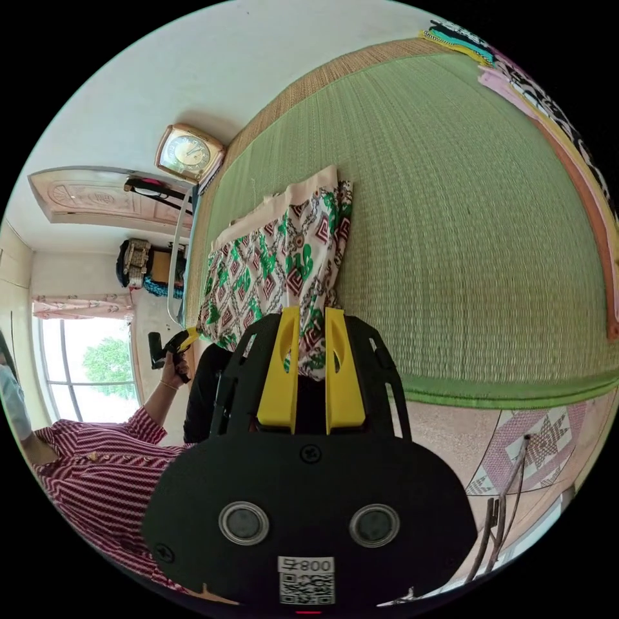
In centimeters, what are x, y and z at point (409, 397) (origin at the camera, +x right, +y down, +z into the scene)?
(12.6, 10.7, 20.4)

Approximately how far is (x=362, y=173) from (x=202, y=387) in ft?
2.22

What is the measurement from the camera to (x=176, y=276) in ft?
7.29

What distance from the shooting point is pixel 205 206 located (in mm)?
899

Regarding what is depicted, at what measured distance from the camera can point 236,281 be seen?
527 mm

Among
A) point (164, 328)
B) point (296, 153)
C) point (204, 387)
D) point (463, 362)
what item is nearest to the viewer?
point (463, 362)

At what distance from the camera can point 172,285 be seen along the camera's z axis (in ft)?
3.38

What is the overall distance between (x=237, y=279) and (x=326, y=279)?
0.35m

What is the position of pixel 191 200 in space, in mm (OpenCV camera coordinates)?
(-952, -894, 1071)

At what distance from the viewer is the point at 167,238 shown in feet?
6.16

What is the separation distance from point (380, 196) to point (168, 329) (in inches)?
148.45

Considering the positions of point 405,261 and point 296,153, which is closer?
point 405,261

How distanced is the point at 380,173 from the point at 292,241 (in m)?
0.21

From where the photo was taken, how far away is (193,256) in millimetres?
967

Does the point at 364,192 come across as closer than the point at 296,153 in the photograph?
Yes

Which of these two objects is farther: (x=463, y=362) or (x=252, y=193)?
(x=252, y=193)

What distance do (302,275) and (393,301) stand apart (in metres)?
0.17

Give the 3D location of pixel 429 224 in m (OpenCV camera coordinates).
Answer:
(0.157, -0.123, 0.200)

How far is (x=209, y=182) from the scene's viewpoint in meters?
0.89

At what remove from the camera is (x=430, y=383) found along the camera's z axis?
190 mm

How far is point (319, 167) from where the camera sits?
12.98 inches

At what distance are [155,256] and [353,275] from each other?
2.96 m

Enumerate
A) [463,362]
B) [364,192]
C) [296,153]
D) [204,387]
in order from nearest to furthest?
[463,362], [364,192], [296,153], [204,387]
